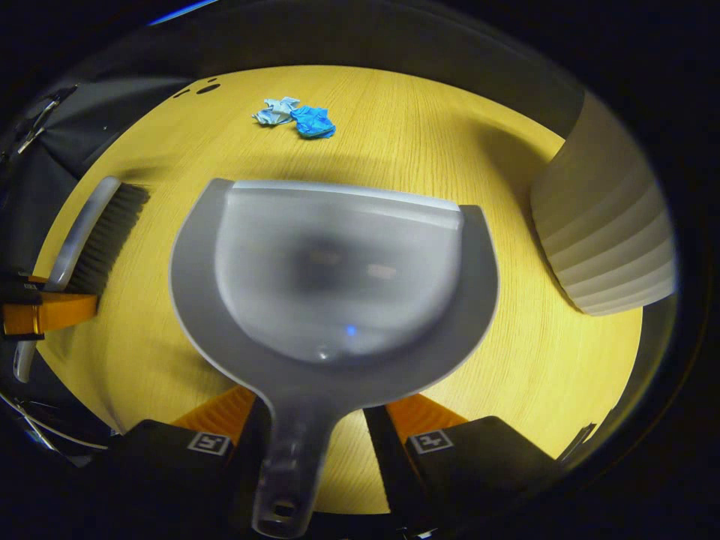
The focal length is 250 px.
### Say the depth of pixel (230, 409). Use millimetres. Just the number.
81

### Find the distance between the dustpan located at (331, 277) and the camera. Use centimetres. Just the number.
15.3

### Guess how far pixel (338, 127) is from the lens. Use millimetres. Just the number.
209

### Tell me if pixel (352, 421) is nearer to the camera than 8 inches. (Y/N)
Y.

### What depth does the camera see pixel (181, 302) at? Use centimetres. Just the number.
10.2

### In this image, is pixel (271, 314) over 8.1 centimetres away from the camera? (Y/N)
Y.

